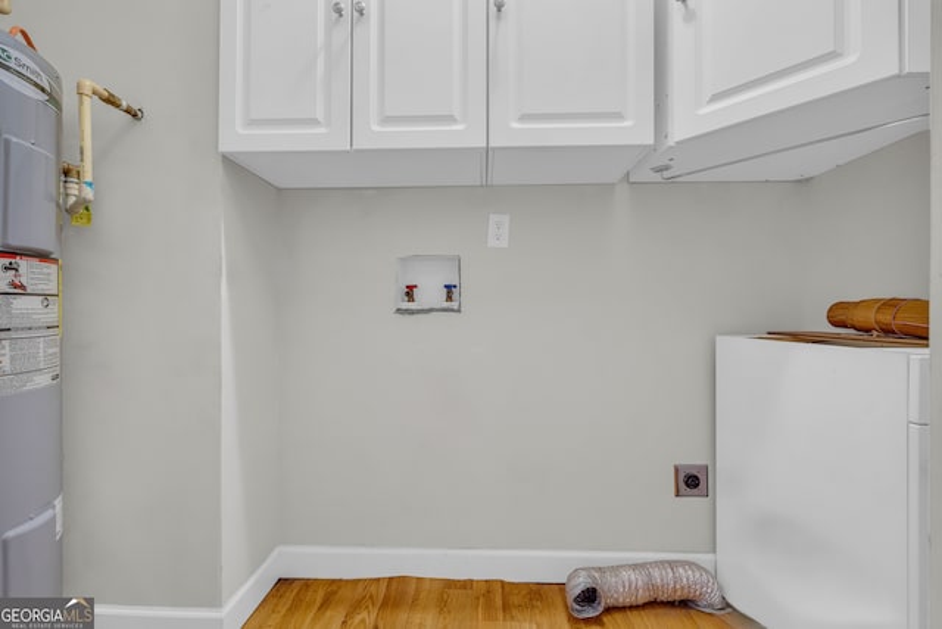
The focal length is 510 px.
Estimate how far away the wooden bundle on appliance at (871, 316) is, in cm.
118.3
